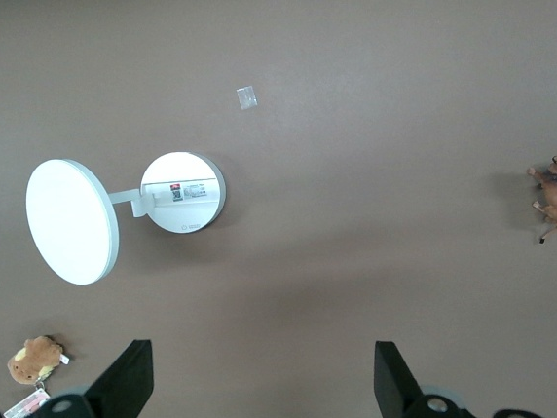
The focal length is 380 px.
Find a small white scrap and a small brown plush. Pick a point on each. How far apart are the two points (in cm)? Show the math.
Small white scrap: pixel (247, 97), depth: about 55.1 cm
Small brown plush: pixel (30, 365), depth: about 58.8 cm
Offset across the image: about 53.5 cm
Depth offset = 58.8 - 55.1 = 3.7 cm
Total distance = sqrt(offset across the image^2 + depth offset^2) = sqrt(53.5^2 + 3.7^2) = 53.6 cm
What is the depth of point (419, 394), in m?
0.115
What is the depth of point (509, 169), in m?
0.544
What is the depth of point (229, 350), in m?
0.603
